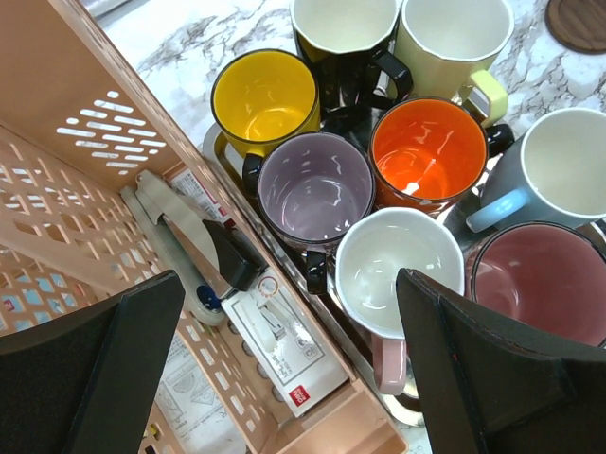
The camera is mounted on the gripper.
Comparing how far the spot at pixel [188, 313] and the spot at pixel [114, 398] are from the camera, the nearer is the spot at pixel [114, 398].
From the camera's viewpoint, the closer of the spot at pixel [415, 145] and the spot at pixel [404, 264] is the spot at pixel [404, 264].
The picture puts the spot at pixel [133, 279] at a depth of 24.2 cm.
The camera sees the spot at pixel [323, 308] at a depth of 33.6 cm.
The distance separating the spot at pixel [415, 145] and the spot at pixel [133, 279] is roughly 26.3 cm.
